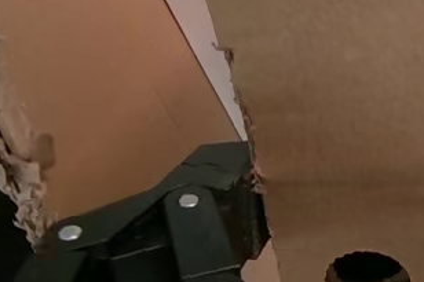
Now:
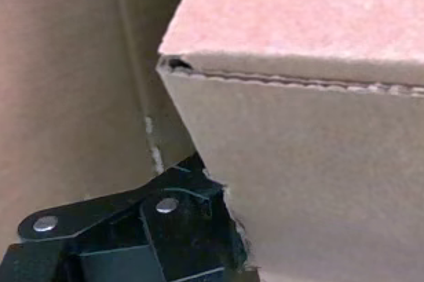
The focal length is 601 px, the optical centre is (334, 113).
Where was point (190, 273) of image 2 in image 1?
on the gripper
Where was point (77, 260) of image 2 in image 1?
on the gripper
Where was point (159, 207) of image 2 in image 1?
on the gripper
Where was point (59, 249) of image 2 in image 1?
on the gripper
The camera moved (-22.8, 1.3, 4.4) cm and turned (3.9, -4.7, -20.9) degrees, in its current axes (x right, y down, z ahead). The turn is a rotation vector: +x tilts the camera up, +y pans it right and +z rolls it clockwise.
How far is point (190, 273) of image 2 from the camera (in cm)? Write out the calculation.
Same point in image 1: it moves with the camera, so can't triangulate
Estimated depth ≈ 9.9 cm
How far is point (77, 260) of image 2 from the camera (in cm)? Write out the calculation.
Same point in image 1: it moves with the camera, so can't triangulate
Estimated depth ≈ 11.2 cm
